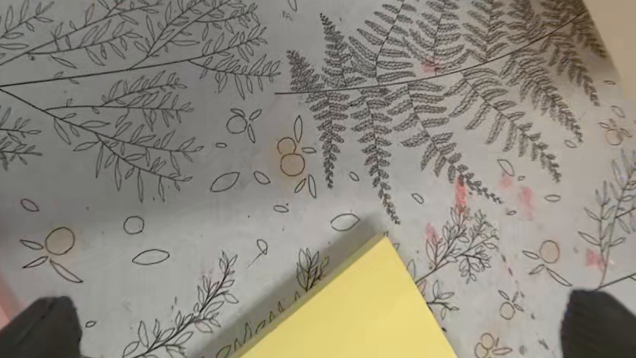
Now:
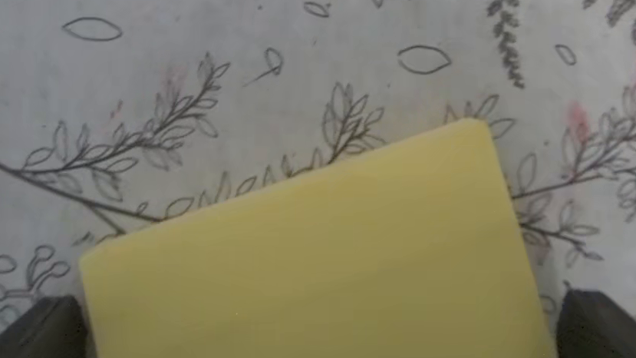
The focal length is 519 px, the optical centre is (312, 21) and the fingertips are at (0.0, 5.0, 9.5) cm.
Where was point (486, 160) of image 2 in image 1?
[400, 268]
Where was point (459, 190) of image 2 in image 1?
[392, 291]
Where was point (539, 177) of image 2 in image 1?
[418, 271]
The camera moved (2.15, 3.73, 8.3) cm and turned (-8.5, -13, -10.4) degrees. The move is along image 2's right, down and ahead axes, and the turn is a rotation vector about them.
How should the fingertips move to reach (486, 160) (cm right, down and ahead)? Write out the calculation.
Same point in image 1: (400, 268)
Lens distortion: small, but non-square pixels can throw off triangulation
Depth: about 9.5 cm
Right of the camera = (x - centre x) * depth / focal length = (486 - 312) * 9.5 / 519 = 3.2 cm
Down from the camera = (y - centre y) * depth / focal length = (160 - 21) * 9.5 / 519 = 2.5 cm
Offset = (right, down, depth) - fingertips = (3.2, 2.5, 9.5) - (0.0, 5.0, 9.5) = (3.2, -2.5, 0.0) cm
Would the fingertips close on that exact spot? no
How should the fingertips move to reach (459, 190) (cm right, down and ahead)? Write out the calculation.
Same point in image 1: (392, 291)
Lens distortion: small, but non-square pixels can throw off triangulation
Depth: about 9.3 cm
Right of the camera: about 2.6 cm
Down from the camera: about 2.8 cm
Offset = (right, down, depth) - fingertips = (2.6, 2.8, 9.3) - (0.0, 5.0, 9.5) = (2.6, -2.2, -0.2) cm
Would the fingertips close on that exact spot? no
